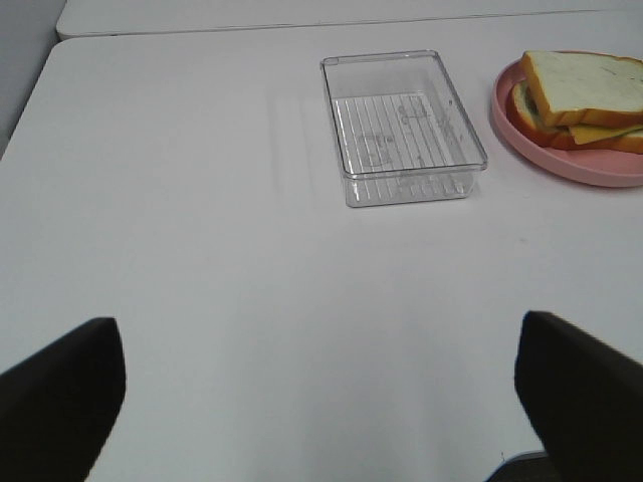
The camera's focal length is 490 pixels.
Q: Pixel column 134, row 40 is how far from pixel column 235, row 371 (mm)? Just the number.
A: 496
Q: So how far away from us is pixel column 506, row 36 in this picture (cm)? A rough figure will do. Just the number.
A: 68
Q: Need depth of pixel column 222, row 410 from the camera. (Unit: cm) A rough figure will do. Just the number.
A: 35
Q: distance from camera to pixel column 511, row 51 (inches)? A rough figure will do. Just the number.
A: 26
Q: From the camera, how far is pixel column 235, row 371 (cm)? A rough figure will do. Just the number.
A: 37
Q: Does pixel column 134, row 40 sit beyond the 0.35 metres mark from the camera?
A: Yes
